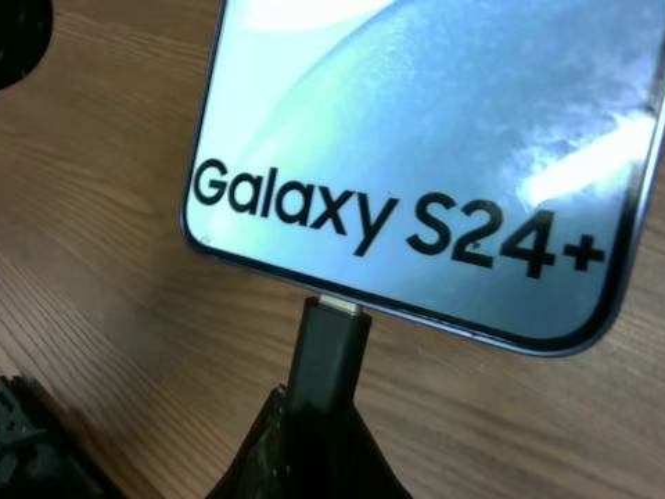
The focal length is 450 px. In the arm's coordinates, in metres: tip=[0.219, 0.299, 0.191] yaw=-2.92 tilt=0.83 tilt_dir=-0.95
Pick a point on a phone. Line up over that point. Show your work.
Phone: at (431, 130)
Spot straight below the gripper: (451, 402)
Error right in the picture ~ 0.031 m, after correcting for the viewing angle (in raw pixels, the point is left of the landing spot)
Error up in the picture ~ 0.042 m
Picture right, in the arm's axes = (cos(yaw), sin(yaw)) = (cos(-2.92), sin(-2.92)) = (-0.976, -0.220)
Picture up, in the arm's axes = (-sin(yaw), cos(yaw)) = (0.220, -0.976)
Move = error right * picture right + error up * picture up = 0.031 * (-0.976, -0.220) + 0.042 * (0.220, -0.976) = (-0.021, -0.048) m
Goal = tip + move = (0.219, 0.299) + (-0.021, -0.048) = (0.198, 0.251) m
Distance to move = sqrt((-0.021)**2 + (-0.048)**2) = 0.052 m
Already lined up (within 0.02 m)? 0.052 >= 0.02, so no
